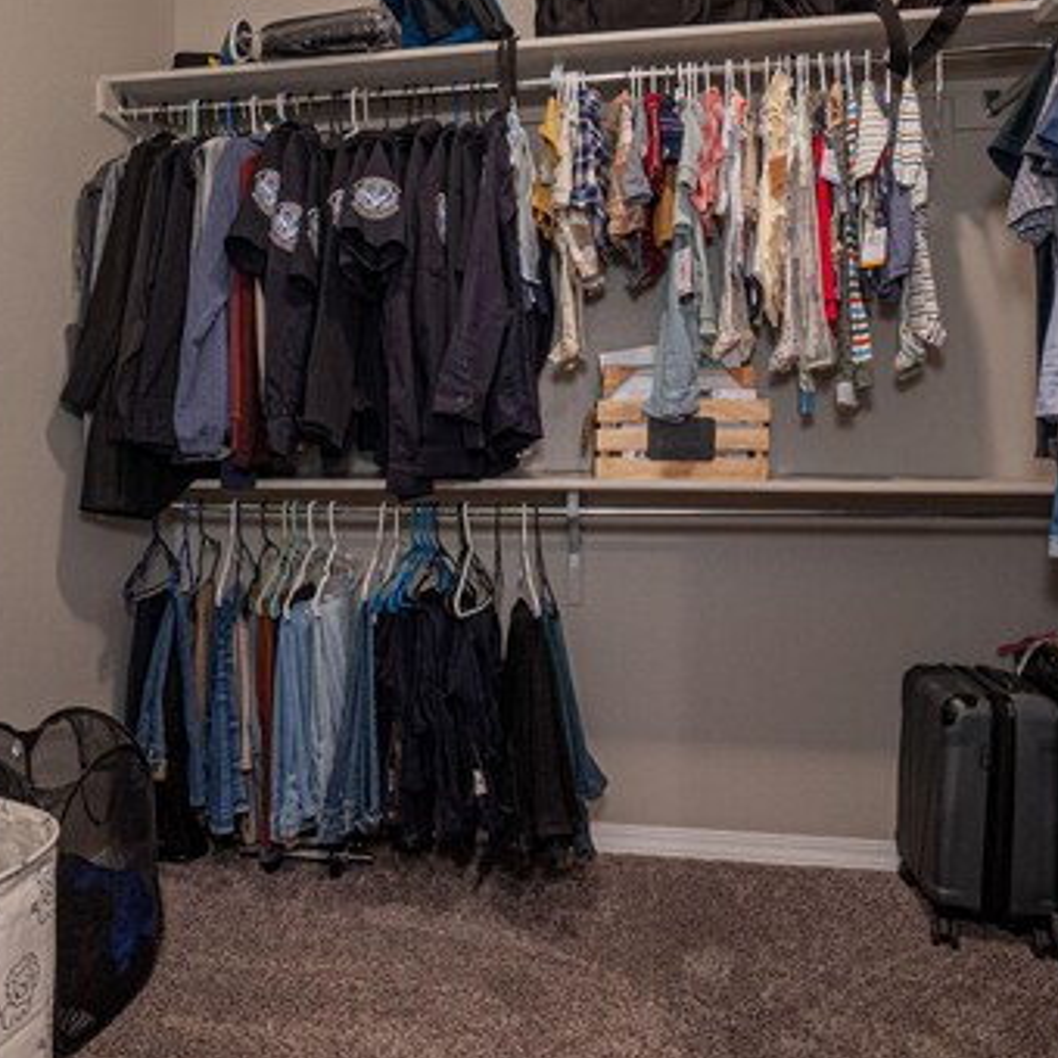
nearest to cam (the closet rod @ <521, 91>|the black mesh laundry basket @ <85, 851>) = the black mesh laundry basket
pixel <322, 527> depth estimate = 8.3 feet
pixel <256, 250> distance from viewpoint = 6.8 feet
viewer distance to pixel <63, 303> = 7.2 feet
